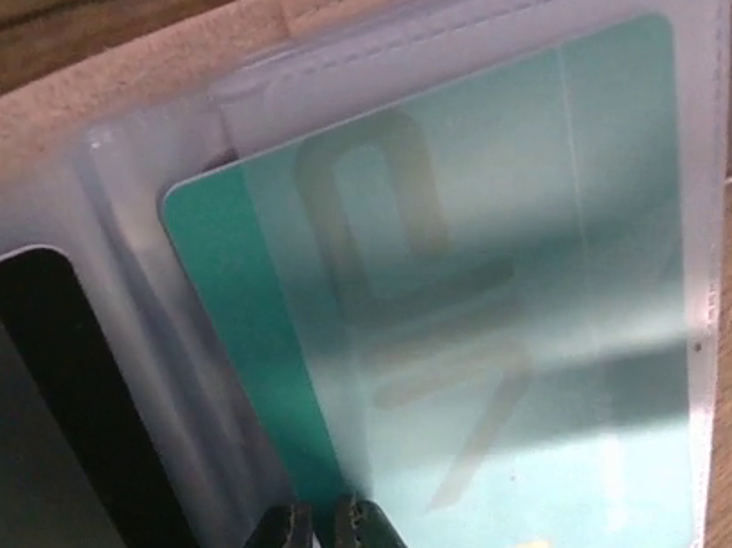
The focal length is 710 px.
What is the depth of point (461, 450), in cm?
9.4
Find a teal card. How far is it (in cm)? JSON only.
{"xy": [439, 282], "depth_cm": 8.4}
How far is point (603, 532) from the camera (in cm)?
10.9
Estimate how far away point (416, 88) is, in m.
0.08
